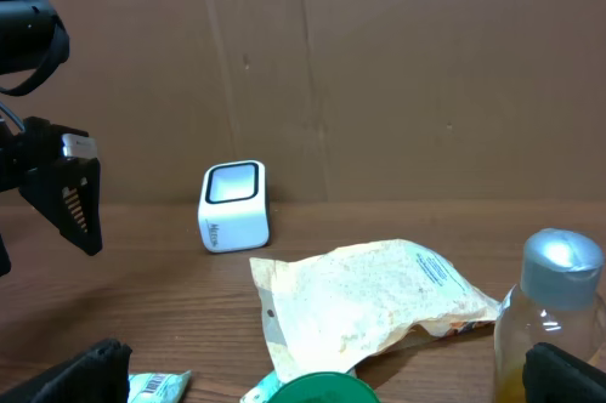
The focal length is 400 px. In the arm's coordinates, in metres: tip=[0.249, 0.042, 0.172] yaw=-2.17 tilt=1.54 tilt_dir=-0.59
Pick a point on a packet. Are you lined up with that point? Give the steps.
Packet: pixel (349, 298)
Spot straight below the gripper: below the image
Error right in the image ≈ -0.005 m
Error up in the image ≈ 0.204 m
Image right, in the arm's axes = (cos(yaw), sin(yaw)) = (cos(-2.17), sin(-2.17)) = (-0.564, -0.826)
Image up, in the arm's axes = (-sin(yaw), cos(yaw)) = (0.826, -0.564)
Move = error right × image right + error up × image up = -0.005 × (-0.564, -0.826) + 0.204 × (0.826, -0.564) = (0.171, -0.111) m
Goal = tip + move = (0.249, 0.042) + (0.171, -0.111) = (0.420, -0.069) m
Length of the move = √(0.171² + (-0.111)²) = 0.204 m
Lined up (within 0.02 m)? 0.204 ≥ 0.02, so no
